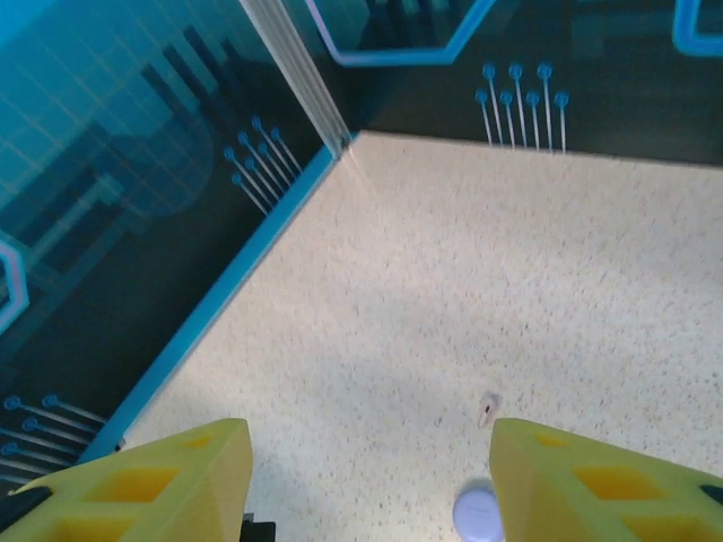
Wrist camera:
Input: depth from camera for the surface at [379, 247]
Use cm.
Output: It's roughly 65.1 centimeters from the lens.
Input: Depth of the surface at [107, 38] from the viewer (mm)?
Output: That's 555 millimeters.
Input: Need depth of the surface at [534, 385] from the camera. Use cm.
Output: It's 45.5 centimeters away.
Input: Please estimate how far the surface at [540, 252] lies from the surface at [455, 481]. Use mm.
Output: About 284 millimeters, straight-line.
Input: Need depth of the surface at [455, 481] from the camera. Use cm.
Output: It's about 43.3 centimeters away.
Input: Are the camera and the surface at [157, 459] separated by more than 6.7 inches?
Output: no
